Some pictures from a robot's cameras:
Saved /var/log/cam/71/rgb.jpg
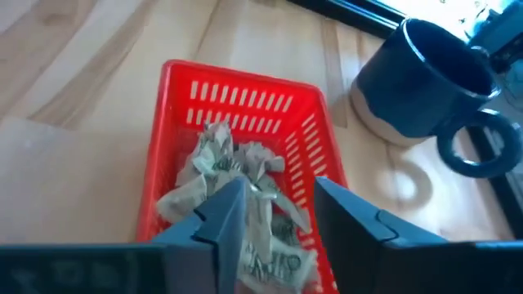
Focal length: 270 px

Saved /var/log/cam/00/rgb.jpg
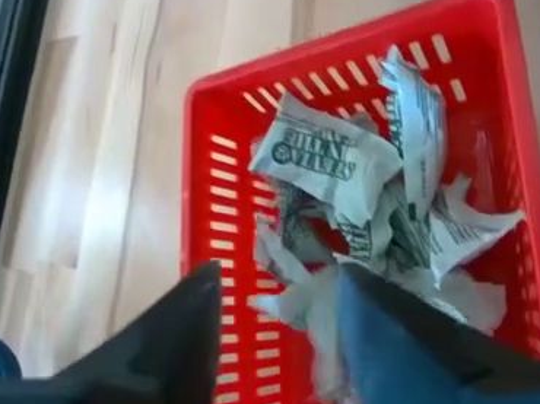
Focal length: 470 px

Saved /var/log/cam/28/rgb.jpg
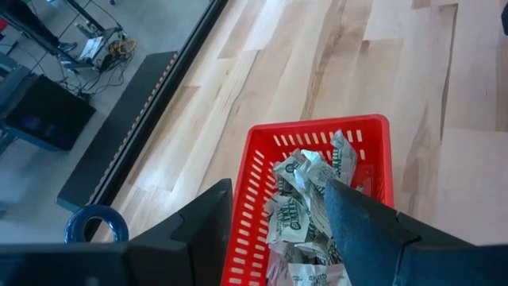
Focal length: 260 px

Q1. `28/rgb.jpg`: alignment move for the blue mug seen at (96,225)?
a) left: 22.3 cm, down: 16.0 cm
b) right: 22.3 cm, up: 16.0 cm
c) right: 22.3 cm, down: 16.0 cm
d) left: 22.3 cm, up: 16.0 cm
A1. a)

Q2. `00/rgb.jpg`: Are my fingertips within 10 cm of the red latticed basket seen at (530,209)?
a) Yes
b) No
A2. a)

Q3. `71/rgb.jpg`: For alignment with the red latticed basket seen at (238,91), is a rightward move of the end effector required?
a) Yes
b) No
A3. b)

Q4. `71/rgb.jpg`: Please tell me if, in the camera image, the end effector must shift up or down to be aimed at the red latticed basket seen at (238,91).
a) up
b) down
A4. a)

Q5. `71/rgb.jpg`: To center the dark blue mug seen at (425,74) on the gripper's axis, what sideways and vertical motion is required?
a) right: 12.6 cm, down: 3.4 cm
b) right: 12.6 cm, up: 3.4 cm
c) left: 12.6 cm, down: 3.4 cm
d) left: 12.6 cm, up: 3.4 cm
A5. b)

